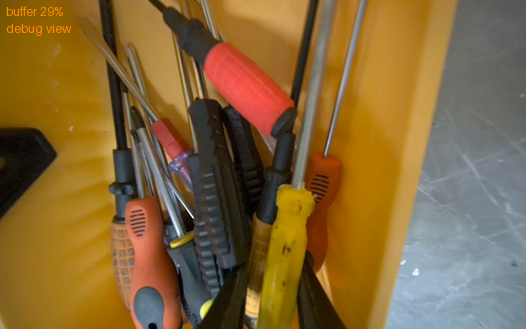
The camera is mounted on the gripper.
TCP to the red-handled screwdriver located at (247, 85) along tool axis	21 mm.
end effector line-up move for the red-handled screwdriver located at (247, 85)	Left 9 mm, up 81 mm.
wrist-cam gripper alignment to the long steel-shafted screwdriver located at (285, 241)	Right 7 mm, up 30 mm.
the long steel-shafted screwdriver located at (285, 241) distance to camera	73 mm.
